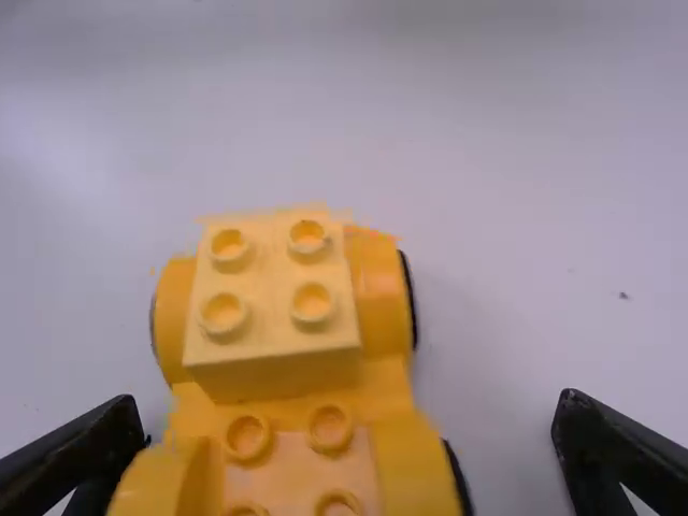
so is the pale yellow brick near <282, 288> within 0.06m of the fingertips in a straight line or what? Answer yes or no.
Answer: yes
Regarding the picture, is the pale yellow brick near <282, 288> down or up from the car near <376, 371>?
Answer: up
